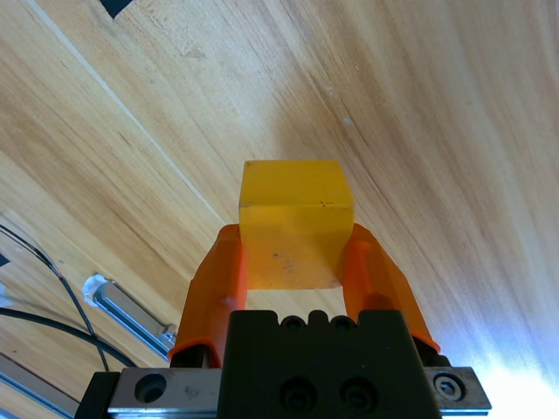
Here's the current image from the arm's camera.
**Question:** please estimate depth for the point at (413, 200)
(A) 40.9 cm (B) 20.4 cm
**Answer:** B

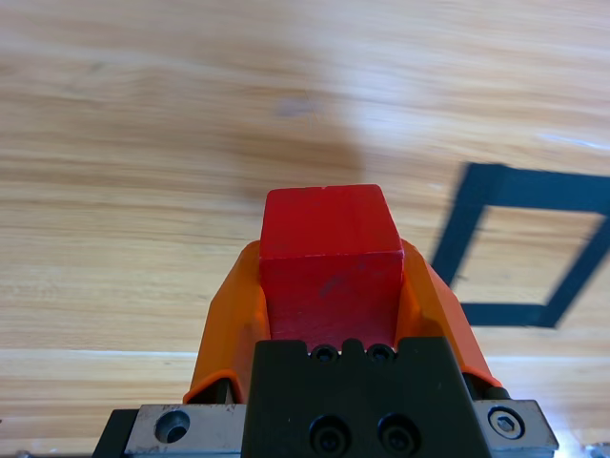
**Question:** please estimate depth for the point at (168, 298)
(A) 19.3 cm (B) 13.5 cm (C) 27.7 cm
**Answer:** A

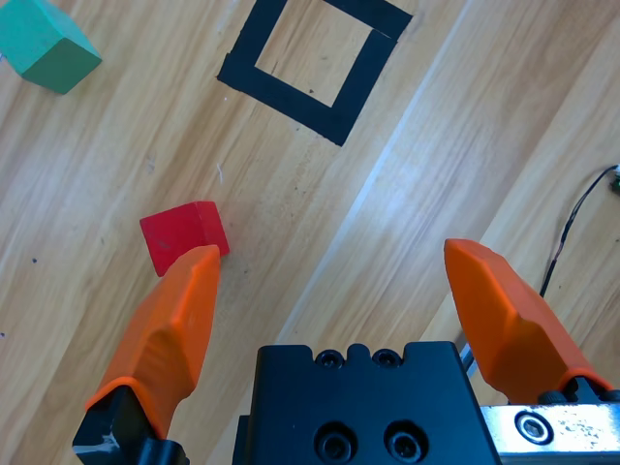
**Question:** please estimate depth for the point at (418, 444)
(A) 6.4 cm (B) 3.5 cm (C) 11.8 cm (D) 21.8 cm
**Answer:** A

